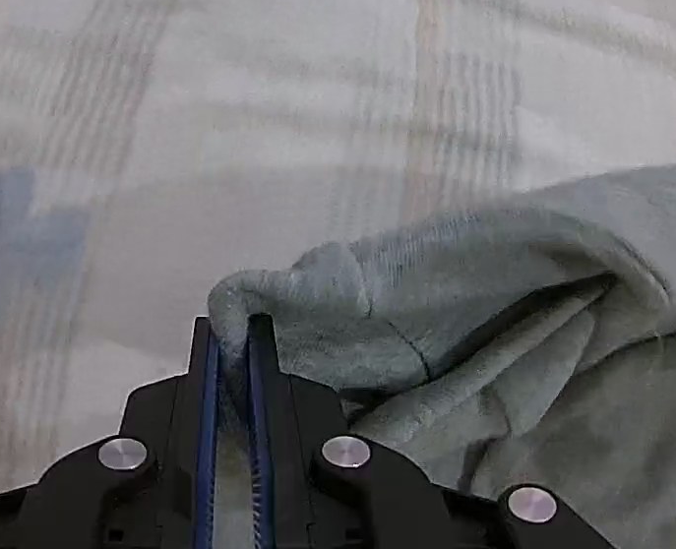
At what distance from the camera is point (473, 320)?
136mm

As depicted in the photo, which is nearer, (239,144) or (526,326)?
(526,326)

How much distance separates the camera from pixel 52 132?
1.001ft

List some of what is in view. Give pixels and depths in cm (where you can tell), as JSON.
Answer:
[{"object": "garment", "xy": [671, 326]}, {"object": "bed", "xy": [130, 22], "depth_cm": 32.3}]

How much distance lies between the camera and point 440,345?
0.445 feet

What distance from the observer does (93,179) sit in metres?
0.304

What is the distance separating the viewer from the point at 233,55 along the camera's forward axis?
32.5 centimetres

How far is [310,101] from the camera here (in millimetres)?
323

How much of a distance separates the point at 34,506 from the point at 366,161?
0.901ft

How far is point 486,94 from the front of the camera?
0.342 metres

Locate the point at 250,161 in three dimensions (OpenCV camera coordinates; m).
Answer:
(-0.046, -0.059, 0.313)

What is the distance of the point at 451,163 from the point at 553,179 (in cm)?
6.5

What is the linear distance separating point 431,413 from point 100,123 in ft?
0.847

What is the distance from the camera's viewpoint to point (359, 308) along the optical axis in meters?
0.124

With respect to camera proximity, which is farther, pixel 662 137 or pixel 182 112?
pixel 662 137

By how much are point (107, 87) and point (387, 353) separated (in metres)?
0.261

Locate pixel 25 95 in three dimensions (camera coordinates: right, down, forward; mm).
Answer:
(-181, -101, 307)

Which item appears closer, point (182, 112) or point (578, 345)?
point (578, 345)
